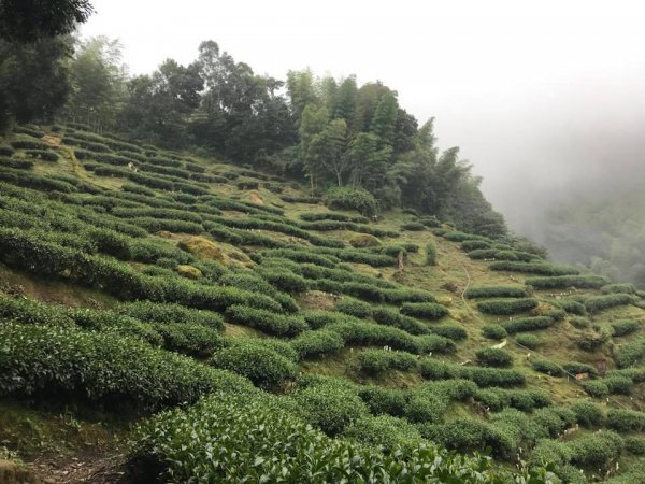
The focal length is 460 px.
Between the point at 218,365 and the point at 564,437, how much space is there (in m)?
18.2

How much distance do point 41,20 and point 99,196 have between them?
16.0 metres

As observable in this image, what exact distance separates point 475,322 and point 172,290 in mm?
23446

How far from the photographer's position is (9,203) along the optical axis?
19.3 m

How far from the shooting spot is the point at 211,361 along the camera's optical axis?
15141 millimetres

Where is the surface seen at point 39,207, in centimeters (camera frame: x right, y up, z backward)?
(-1280, 158, -2069)

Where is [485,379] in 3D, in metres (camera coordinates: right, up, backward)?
(8.97, -7.55, -25.20)

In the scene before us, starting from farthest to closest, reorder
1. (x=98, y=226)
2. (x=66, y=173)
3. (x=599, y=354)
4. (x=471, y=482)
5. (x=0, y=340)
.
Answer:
(x=66, y=173)
(x=599, y=354)
(x=98, y=226)
(x=0, y=340)
(x=471, y=482)

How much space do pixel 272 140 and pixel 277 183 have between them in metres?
13.4

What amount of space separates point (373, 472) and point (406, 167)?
5858 centimetres

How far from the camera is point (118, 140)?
5834 cm

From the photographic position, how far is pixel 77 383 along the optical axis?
386 inches

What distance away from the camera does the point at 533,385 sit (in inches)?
1056

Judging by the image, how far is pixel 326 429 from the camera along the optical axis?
45.1ft

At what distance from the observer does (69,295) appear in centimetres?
1609

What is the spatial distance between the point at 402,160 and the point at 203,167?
27364mm

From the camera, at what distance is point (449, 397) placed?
69.2 ft

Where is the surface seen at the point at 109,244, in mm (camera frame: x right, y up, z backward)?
(-9730, -123, -20875)

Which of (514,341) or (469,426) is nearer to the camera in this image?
(469,426)

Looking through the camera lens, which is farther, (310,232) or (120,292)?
(310,232)

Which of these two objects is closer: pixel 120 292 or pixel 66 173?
pixel 120 292

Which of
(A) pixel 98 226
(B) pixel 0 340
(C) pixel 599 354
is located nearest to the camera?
(B) pixel 0 340

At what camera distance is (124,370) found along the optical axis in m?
10.5
